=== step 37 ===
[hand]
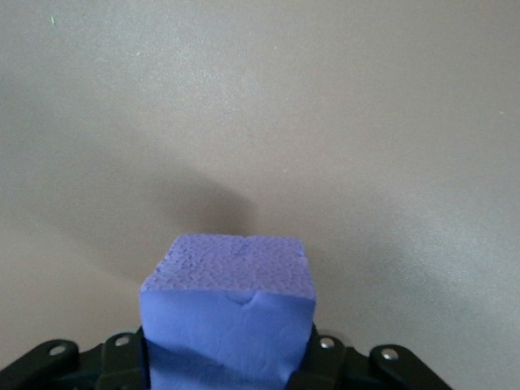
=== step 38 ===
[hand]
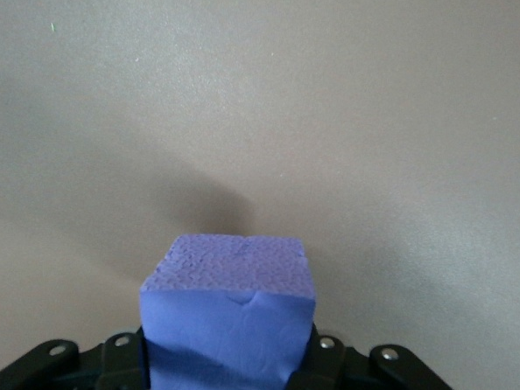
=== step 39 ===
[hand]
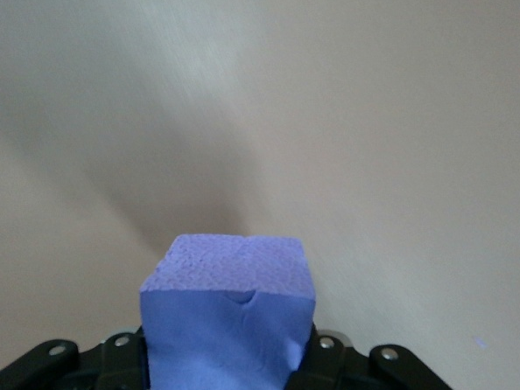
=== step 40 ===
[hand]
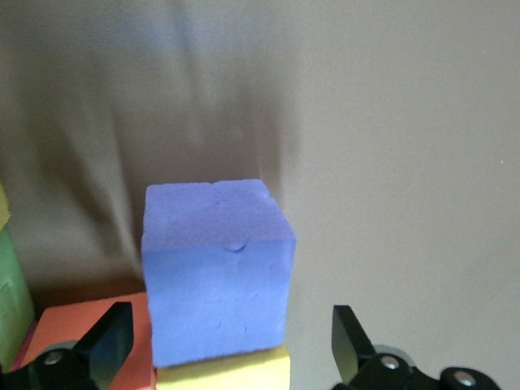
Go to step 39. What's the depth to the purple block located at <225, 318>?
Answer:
0.113 meters
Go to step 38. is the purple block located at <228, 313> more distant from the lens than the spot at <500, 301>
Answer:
Nope
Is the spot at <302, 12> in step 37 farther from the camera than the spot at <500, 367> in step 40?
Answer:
Nope
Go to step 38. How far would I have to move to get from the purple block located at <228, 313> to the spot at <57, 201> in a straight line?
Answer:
0.150 meters
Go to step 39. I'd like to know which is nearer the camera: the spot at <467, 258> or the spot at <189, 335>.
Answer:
The spot at <189, 335>
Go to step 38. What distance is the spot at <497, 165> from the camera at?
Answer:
0.207 meters
